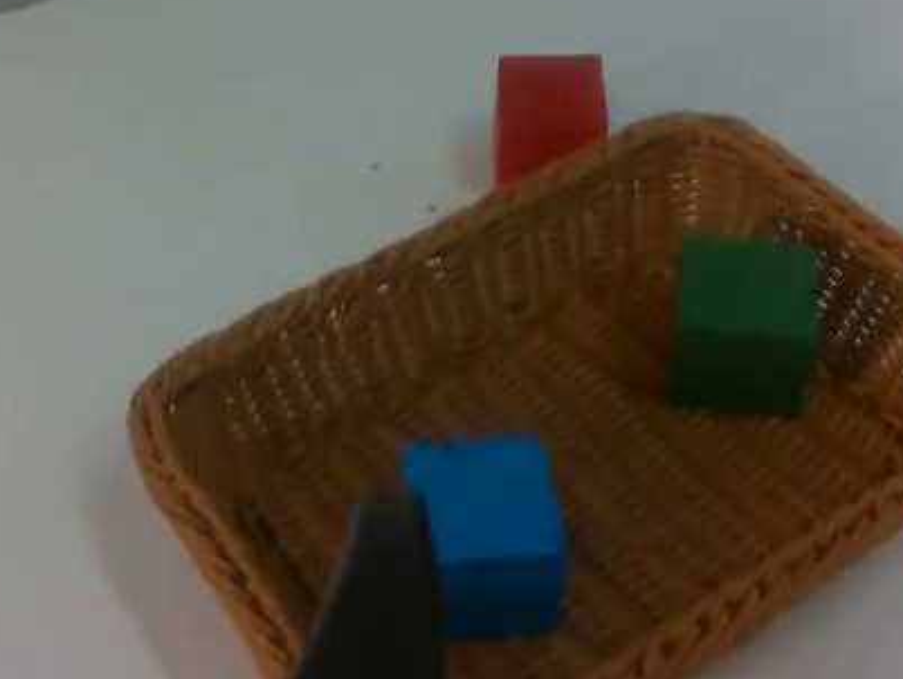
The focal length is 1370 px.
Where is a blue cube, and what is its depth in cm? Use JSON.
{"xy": [486, 529], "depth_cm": 45.3}
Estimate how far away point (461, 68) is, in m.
0.730
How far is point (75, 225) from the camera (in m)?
0.661
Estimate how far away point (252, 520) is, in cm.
52.1
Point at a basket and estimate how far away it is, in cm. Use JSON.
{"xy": [313, 313], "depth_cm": 52.8}
